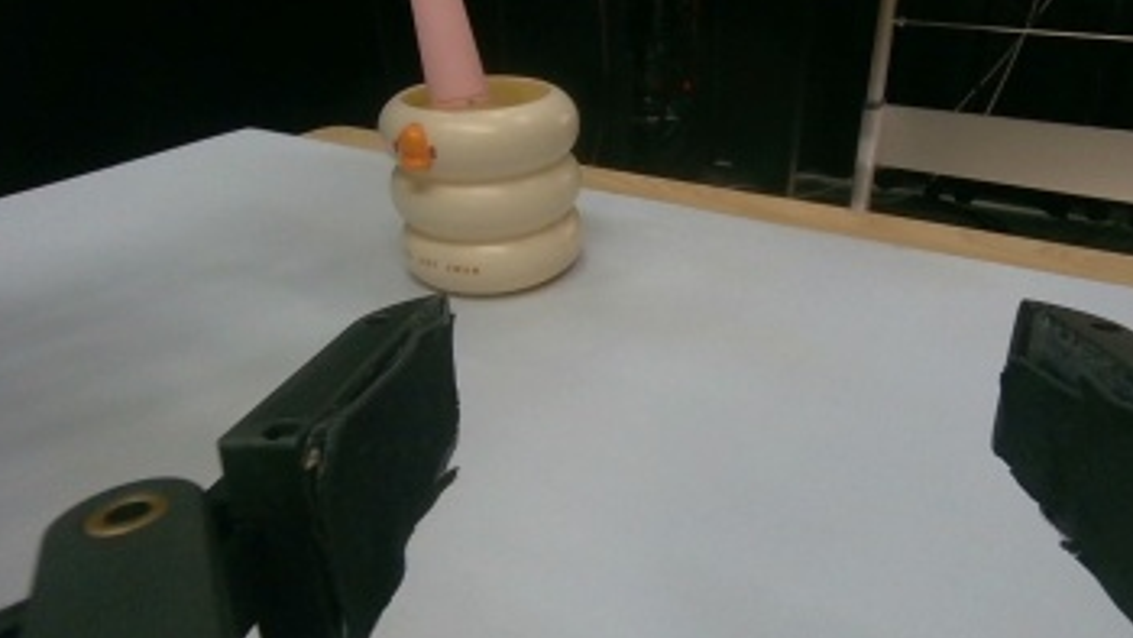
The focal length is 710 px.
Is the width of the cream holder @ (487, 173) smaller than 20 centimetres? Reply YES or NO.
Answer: YES
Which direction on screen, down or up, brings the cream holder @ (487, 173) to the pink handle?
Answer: up
